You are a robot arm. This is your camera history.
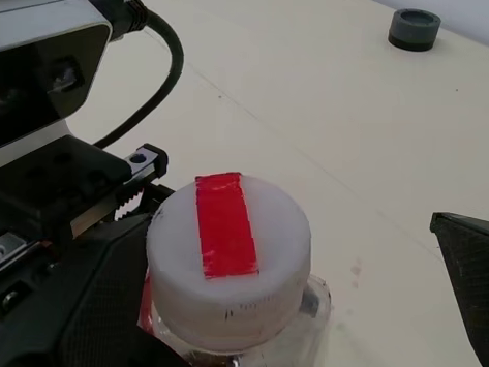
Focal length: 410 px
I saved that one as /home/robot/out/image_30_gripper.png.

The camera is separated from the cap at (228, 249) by 9.4 centimeters.
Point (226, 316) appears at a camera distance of 9.0 centimeters.
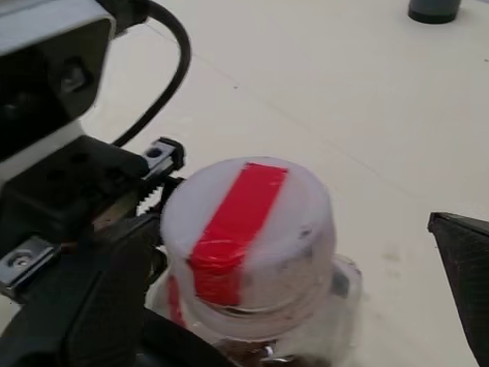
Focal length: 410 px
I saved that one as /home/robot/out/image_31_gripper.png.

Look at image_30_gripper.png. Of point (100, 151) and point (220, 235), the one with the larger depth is point (100, 151).
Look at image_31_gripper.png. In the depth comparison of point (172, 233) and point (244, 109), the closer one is point (172, 233).
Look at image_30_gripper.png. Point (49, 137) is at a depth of 14.3 centimeters.
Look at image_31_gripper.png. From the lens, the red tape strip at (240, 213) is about 9.6 centimeters away.
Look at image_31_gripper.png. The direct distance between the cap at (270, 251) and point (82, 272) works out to 3.8 centimeters.
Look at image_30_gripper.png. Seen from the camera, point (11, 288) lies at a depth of 11.6 centimeters.
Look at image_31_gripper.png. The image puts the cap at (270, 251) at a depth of 8.7 centimeters.
